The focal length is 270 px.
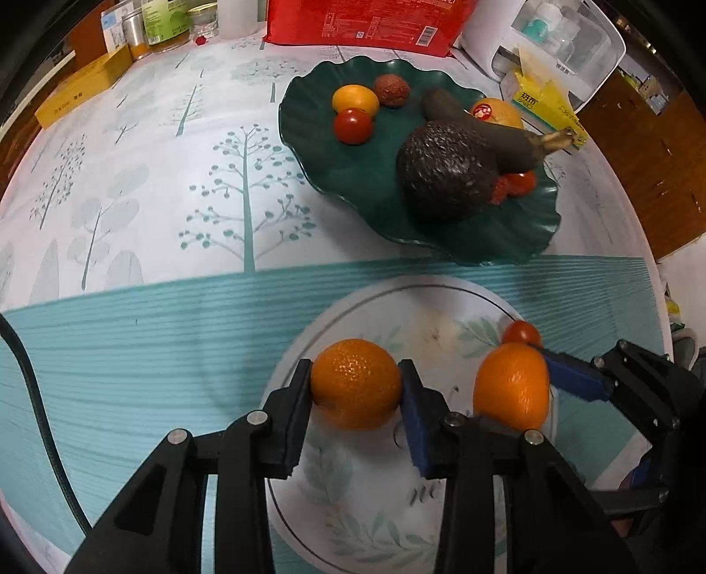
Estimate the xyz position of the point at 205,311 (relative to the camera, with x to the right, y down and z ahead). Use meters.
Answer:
(-0.078, 0.007, 0.130)

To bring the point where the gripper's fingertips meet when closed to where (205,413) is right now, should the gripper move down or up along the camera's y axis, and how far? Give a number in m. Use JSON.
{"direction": "down", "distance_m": 0.023}

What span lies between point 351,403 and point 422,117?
23.6 cm

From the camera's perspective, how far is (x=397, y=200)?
161 millimetres

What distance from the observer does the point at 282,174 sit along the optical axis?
0.532ft

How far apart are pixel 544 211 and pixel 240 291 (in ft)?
0.765

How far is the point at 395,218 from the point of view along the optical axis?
148 millimetres

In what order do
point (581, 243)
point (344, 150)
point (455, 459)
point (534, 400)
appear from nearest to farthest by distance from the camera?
point (455, 459) → point (534, 400) → point (344, 150) → point (581, 243)

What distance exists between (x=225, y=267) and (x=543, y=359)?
168mm

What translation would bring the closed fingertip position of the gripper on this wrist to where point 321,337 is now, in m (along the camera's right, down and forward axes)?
(-0.015, -0.015, 0.007)

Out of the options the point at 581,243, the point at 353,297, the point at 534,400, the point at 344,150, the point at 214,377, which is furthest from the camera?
the point at 581,243

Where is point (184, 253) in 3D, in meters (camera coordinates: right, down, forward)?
(-0.098, -0.027, 0.136)

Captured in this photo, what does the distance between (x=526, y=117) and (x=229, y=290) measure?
423 millimetres

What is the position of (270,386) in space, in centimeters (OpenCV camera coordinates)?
(-4.0, 4.3, 12.6)

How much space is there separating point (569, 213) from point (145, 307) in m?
0.386

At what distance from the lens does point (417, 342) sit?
146mm

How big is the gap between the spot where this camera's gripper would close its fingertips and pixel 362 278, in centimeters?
5.1

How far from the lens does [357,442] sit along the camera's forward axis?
0.125 meters

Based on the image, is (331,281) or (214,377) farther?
(331,281)

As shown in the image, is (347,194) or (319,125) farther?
(319,125)

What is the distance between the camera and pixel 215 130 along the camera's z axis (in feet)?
0.545

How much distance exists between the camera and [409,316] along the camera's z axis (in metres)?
0.149

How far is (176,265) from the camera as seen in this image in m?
0.133

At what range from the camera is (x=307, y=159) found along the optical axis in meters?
0.138

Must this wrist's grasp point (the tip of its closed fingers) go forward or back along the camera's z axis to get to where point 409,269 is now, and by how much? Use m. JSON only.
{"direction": "forward", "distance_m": 0.027}

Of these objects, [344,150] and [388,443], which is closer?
[388,443]

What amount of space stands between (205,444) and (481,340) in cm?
15.4
